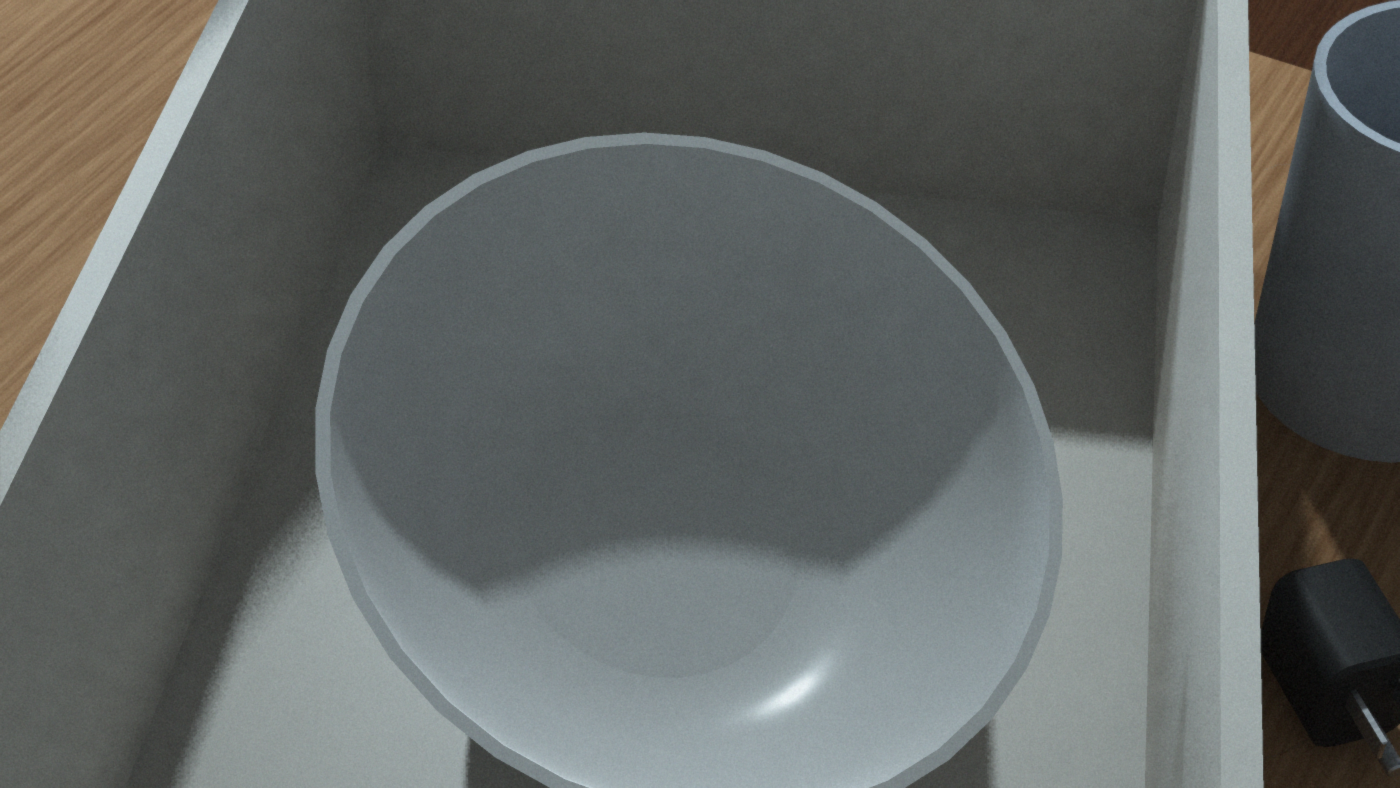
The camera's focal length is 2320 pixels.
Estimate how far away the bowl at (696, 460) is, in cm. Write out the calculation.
Real span ≈ 16.0 cm
Opposite edges: (315, 460), (1056, 460)
Apparent span = 1056 - 315 = 741 px
Distance = focal length * real span / apparent span = 2320 * 16.0 / 741 = 50.1 cm
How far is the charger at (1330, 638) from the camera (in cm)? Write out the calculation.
Real span ≈ 4.5 cm
Opposite edges: (1330, 562), (1330, 746)
Apparent span = 746 - 562 = 184 px
Distance = focal length * real span / apparent span = 2320 * 4.5 / 184 = 56.7 cm
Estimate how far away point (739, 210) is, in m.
0.533
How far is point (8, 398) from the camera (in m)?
0.663
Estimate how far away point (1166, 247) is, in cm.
66.9
